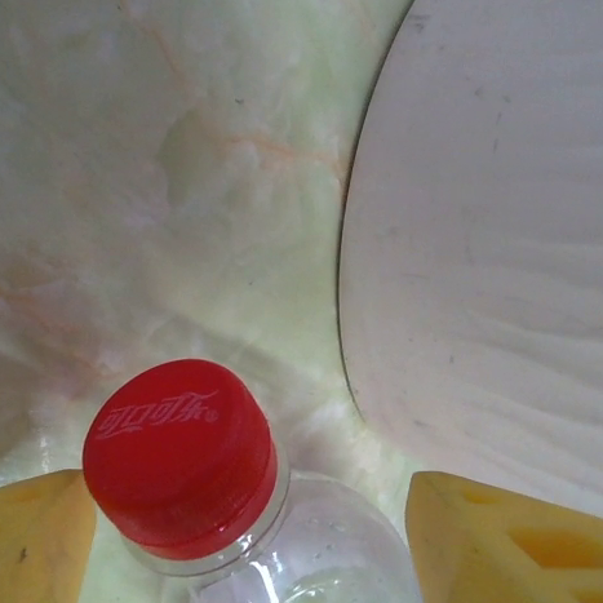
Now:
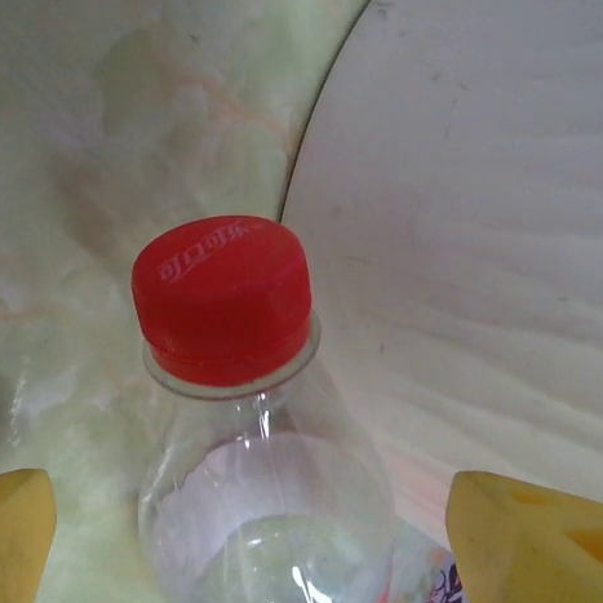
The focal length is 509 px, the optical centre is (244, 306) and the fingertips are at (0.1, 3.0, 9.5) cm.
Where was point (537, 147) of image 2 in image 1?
[588, 157]
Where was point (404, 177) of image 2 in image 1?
[455, 194]
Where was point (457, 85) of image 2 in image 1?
[501, 98]
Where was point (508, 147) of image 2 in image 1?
[557, 159]
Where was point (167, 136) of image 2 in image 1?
[225, 194]
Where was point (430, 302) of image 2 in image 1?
[493, 315]
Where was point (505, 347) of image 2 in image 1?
[573, 356]
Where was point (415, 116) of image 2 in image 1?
[460, 133]
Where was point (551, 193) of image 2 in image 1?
out of view
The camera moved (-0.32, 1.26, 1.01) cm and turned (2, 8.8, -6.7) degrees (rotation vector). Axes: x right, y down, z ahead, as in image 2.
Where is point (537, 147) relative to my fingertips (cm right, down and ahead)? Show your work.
In image 1: (588, 157)
Lens distortion: small
With the camera's turn undone = (588, 157) rotated by (-2, -8.8, 6.7) degrees = (494, 221)
Disparity in y = 221 - 147 = 74 px
Pixels from centre = 221 - 306 = -85 px
Depth = (focal length × move down - pixels from centre × move ahead) / disparity = (509 × 1.26 - (-85) × 1.01) / 74 = (641.34 - (-85.85)) / 74 = 727.19 / 74 = 9.8 cm
Right of the camera = (x - centre x) × depth / focal length = (537 - 244) × 9.8 / 509 = 5.6 cm
Down from the camera = (y - centre y) × depth / focal length = (147 - 306) × 9.8 / 509 = -3.1 cm
From the fingertips = (right, down, depth) - fingertips = (5.6, -3.1, 9.8) - (0.1, 3.0, 9.5) = (5.5, -6.1, 0.3) cm
Would closing now pinch that exact spot? no
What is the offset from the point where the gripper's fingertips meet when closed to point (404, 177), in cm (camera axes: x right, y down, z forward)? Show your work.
In image 1: (455, 194)
Lens distortion: small
With the camera's turn undone = (455, 194) rotated by (-2, -8.8, 6.7) degrees = (377, 237)
Disparity in y = 237 - 177 = 60 px
Pixels from centre = 237 - 306 = -69 px
Depth = (focal length × move down - pixels from centre × move ahead) / disparity = (509 × 1.26 - (-69) × 1.01) / 60 = (641.34 - (-69.69)) / 60 = 711.03 / 60 = 11.9 cm
Right of the camera = (x - centre x) × depth / focal length = (404 - 244) × 11.9 / 509 = 3.7 cm
Down from the camera = (y - centre y) × depth / focal length = (177 - 306) × 11.9 / 509 = -3.0 cm
From the fingertips = (right, down, depth) - fingertips = (3.7, -3.0, 11.9) - (0.1, 3.0, 9.5) = (3.6, -6.0, 2.4) cm
Would closing now pinch that exact spot? no
